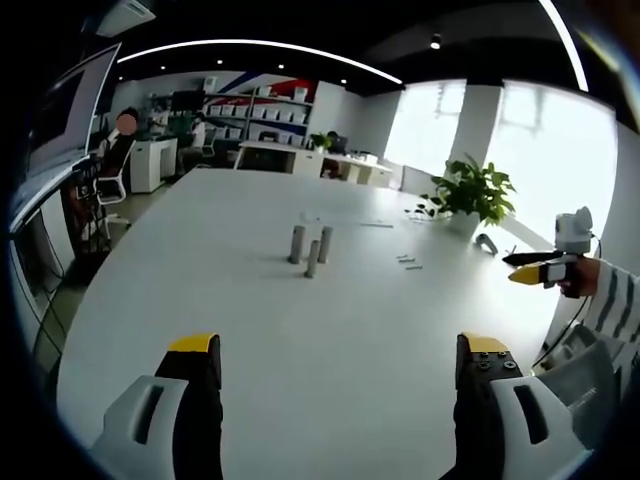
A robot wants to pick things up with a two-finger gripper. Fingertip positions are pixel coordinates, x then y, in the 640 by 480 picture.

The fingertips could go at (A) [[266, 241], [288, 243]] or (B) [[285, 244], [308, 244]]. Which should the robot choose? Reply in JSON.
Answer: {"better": "B", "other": "finger_hits_object"}

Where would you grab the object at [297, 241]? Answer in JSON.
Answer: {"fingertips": [[286, 243], [308, 245]]}

